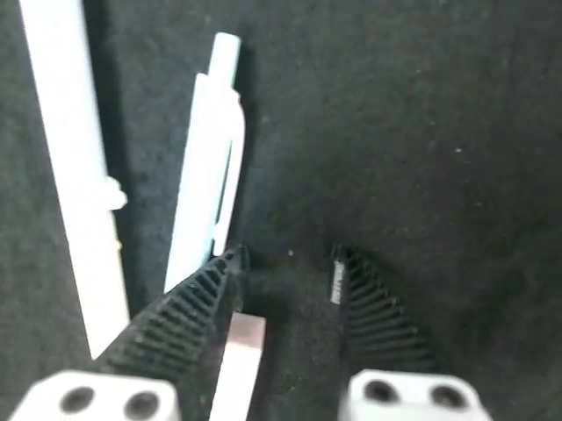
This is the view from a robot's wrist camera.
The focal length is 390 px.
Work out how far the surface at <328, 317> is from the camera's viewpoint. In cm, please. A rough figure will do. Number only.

13

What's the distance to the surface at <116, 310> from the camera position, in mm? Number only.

124

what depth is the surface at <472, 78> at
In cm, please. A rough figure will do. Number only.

10

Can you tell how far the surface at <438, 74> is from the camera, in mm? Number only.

97

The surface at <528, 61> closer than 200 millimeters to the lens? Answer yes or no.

Yes

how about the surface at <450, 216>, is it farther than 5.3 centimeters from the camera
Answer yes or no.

Yes

